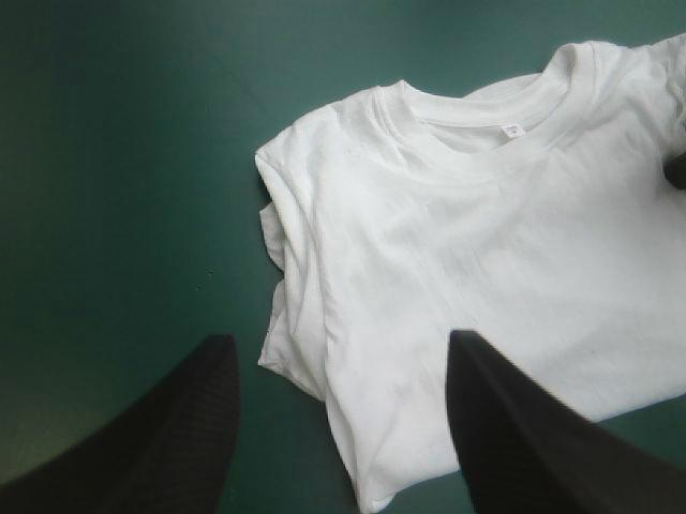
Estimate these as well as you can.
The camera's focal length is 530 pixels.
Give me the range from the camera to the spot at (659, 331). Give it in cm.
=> approx. 39.5 centimeters
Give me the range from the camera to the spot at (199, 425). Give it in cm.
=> approx. 9.2 centimeters
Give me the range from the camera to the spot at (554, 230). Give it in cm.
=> approx. 40.9 centimeters
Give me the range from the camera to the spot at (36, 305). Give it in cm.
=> approx. 35.8 centimeters
